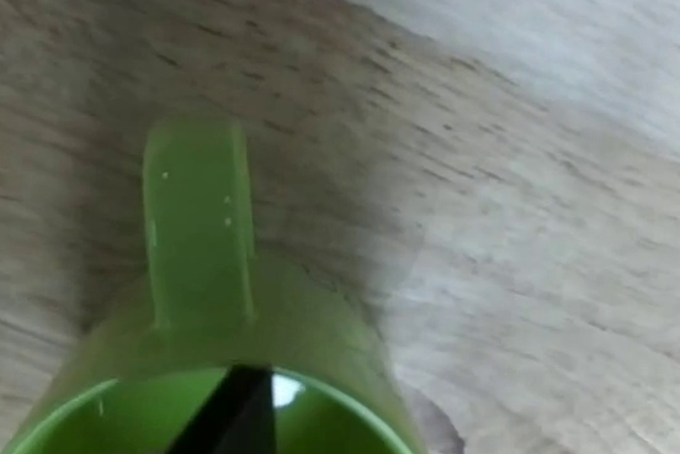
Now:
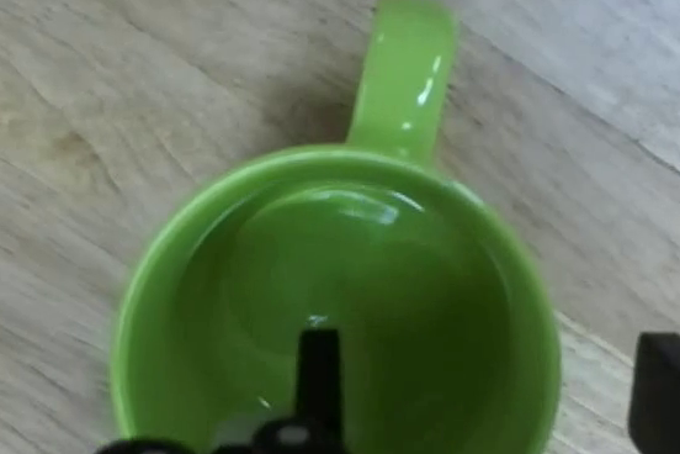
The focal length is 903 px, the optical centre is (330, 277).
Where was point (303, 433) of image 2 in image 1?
on the gripper
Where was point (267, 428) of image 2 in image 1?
on the gripper
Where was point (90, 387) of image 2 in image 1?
out of view
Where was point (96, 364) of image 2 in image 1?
out of view
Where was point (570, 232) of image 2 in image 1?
out of view
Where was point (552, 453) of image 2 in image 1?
out of view
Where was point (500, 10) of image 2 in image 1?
out of view
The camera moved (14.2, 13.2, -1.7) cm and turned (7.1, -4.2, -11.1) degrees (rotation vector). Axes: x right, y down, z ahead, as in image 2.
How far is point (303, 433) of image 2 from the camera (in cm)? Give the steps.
In image 1: it moves with the camera, so can't triangulate
Depth ≈ 12.4 cm
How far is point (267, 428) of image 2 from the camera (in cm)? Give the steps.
In image 1: it moves with the camera, so can't triangulate
Depth ≈ 12.6 cm
